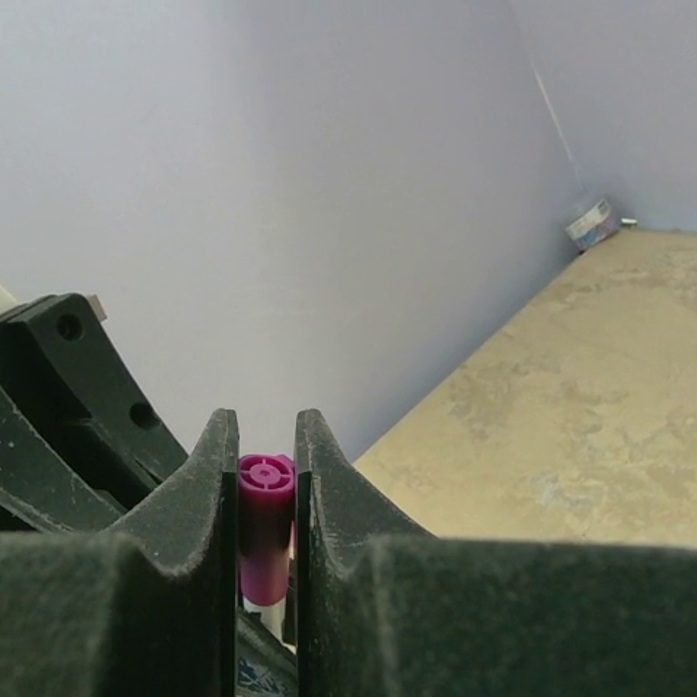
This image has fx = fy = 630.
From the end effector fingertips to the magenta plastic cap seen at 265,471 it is 0.026 metres.
